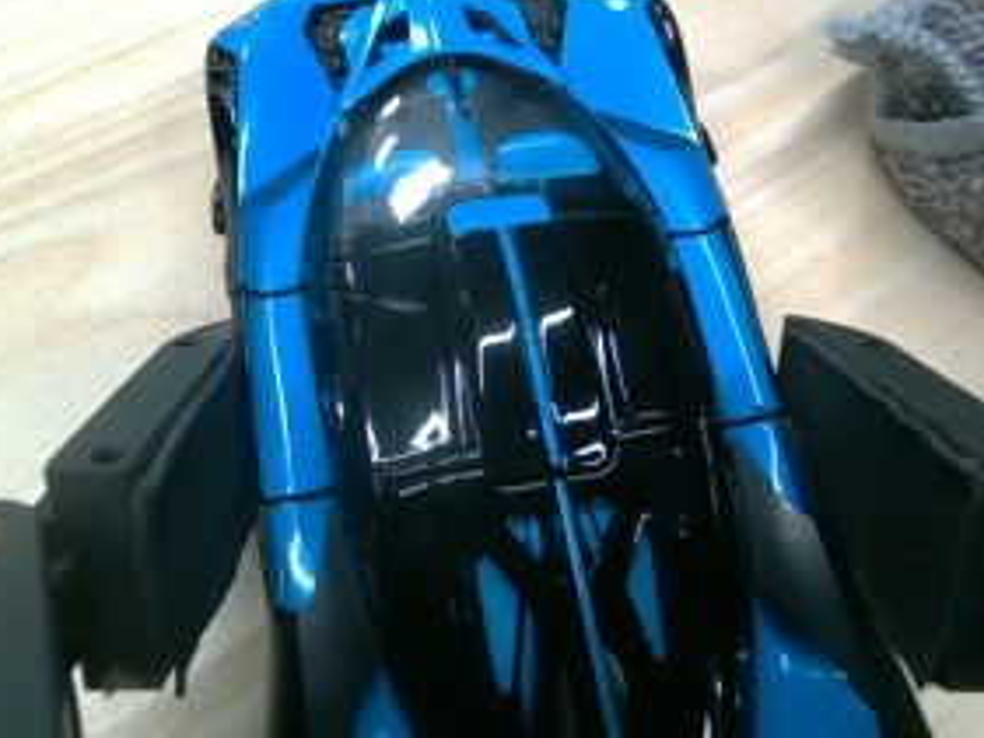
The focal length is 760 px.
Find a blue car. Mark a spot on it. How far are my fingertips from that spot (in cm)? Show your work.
Where the fingertips would meet: at (506, 369), depth ≈ 11.4 cm
Blue car: at (527, 445), depth ≈ 7.5 cm
Forward = object depth - fingertip depth = 7.5 - 11.4 = -3.9 cm
Right of the fingertips ≈ -0.1 cm
Down from the fingertips ≈ 0.5 cm
Straight-line distance = √(forward² + right² + down²) = √((-3.9)² + (-0.1)² + 0.5²) = 3.9 cm
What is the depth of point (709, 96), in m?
0.134
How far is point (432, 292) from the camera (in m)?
0.080
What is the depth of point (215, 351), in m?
0.081
